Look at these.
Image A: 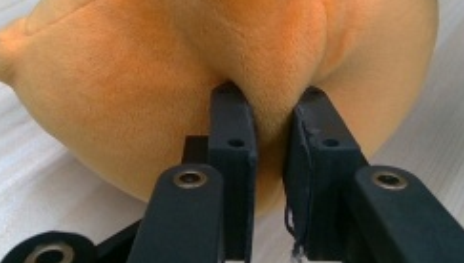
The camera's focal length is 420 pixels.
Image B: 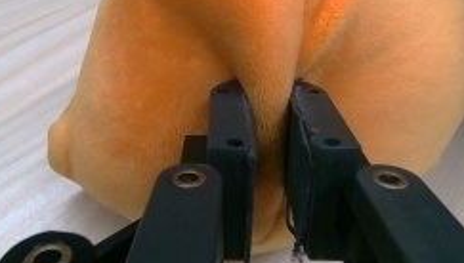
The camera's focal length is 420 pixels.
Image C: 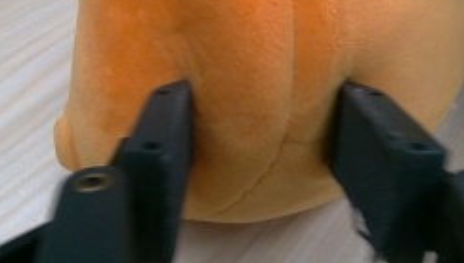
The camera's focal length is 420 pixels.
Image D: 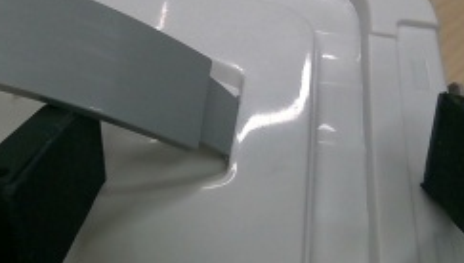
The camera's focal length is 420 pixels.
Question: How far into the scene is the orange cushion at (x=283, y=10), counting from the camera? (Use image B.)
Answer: Approx. 8.8 centimeters

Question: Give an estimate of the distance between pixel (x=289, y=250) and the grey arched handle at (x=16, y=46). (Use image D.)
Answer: Approx. 8.9 centimeters

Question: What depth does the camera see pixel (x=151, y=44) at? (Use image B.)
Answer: Approx. 9.7 centimeters

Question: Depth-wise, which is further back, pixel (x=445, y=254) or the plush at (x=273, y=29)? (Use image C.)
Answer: The plush at (x=273, y=29)

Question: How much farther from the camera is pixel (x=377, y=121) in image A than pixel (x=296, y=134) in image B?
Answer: 3.7 centimeters

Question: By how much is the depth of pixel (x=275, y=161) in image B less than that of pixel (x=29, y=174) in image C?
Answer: 7.0 centimeters

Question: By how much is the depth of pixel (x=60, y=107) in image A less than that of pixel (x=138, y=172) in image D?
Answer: 2.2 centimeters

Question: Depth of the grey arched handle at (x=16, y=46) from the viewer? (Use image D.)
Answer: Approx. 10.7 centimeters

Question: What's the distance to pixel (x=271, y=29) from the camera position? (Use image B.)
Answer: Approx. 8.9 centimeters

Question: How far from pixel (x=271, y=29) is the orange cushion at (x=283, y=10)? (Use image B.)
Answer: Approx. 0.5 centimeters

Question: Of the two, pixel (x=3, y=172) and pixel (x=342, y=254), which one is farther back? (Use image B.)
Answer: Pixel (x=3, y=172)

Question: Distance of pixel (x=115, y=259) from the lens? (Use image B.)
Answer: Approx. 6.8 centimeters

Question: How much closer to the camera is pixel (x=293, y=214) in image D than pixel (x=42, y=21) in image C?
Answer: 10.1 centimeters

